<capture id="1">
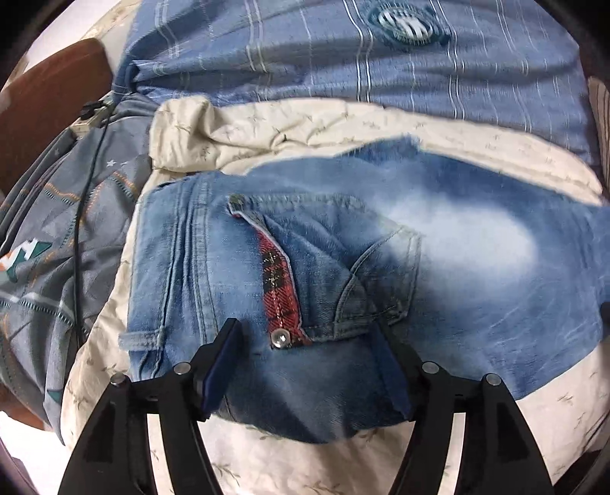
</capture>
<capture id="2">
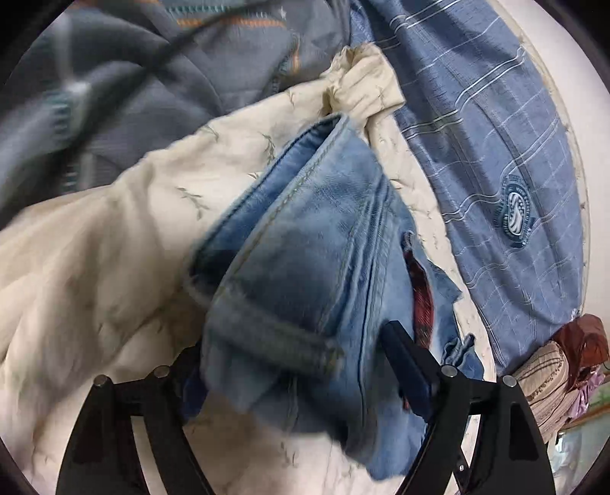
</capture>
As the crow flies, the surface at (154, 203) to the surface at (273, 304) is 2.9 inches.
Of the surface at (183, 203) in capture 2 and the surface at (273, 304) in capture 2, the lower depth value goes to the surface at (273, 304) in capture 2.
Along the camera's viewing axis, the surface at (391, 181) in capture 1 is 7.1 inches out.
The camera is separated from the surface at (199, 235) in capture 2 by 4.1 inches.
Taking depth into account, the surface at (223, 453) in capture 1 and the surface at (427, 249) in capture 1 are 7.9 inches apart.
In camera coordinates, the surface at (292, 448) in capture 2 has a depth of 4.3 inches.
